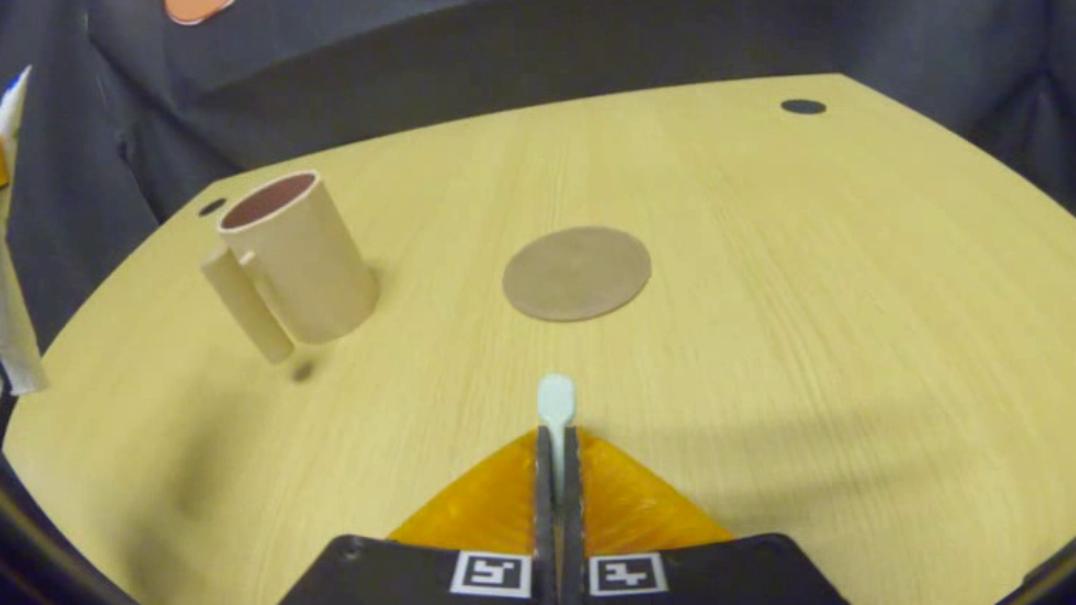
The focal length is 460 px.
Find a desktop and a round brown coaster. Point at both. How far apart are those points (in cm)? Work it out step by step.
Desktop: at (858, 308), depth ≈ 20.5 cm
Round brown coaster: at (577, 274), depth ≈ 27.9 cm
Offset in the image plane ≈ 15.1 cm
Depth offset = 27.9 − 20.5 = 7.4 cm
Straight-line distance = √(offset in the image plane² + depth offset²) = √(15.1² + 7.4²) = 16.8 cm
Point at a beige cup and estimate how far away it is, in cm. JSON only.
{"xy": [298, 259], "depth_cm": 22.7}
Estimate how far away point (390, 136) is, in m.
0.635
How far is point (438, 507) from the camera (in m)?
0.090
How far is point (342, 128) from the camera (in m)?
0.633
